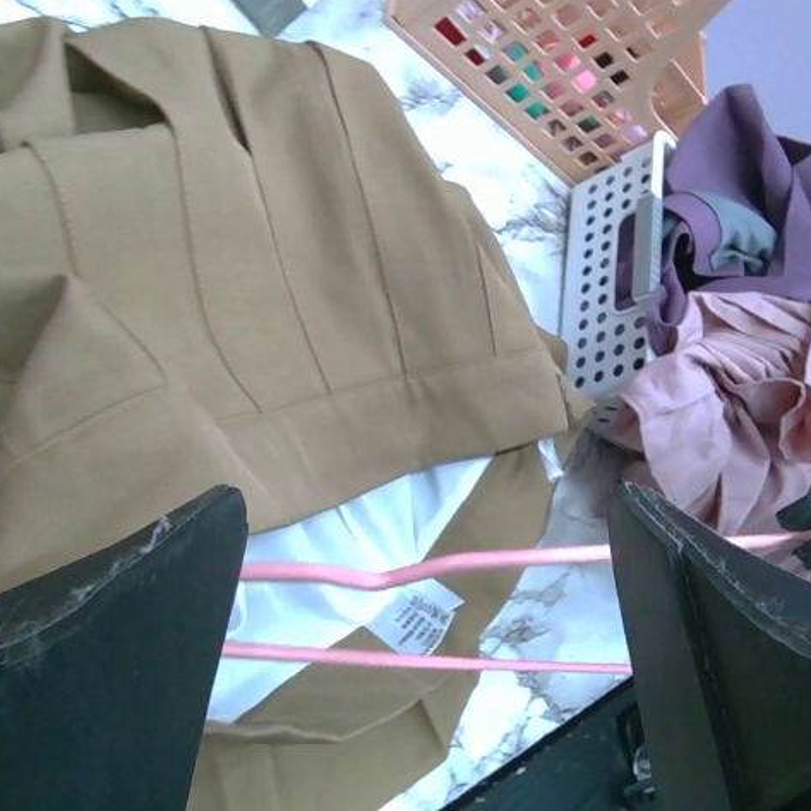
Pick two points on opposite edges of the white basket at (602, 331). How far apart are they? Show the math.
Physical size ≈ 20.1 cm
Opposite edges: (595, 431), (623, 159)
Size in the image = √((623 − 595)² + (431 − 159)²) = 273 px
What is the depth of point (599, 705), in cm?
47.7
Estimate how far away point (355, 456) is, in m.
0.307
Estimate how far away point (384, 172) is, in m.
0.310
